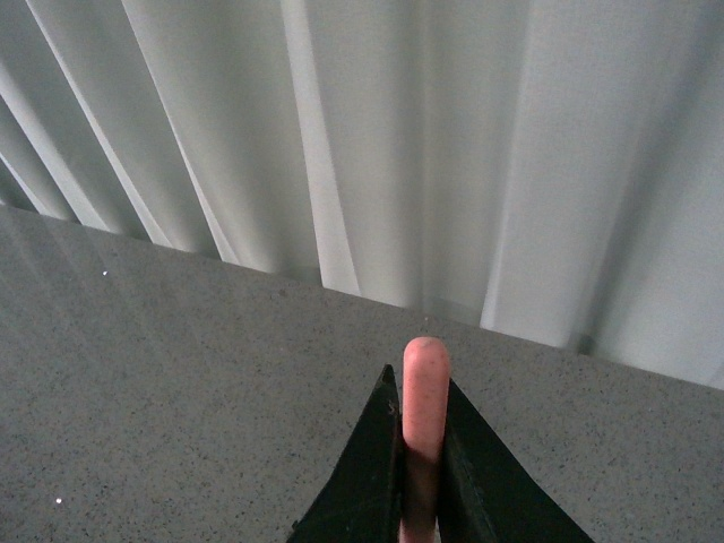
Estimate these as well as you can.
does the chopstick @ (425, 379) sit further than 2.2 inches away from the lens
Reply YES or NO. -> YES
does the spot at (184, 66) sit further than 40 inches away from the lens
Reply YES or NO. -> NO
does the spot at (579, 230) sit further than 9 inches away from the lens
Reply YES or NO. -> YES
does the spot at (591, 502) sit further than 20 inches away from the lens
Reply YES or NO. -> NO
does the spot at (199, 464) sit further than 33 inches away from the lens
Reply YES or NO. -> NO
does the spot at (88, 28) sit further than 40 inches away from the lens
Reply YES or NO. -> NO
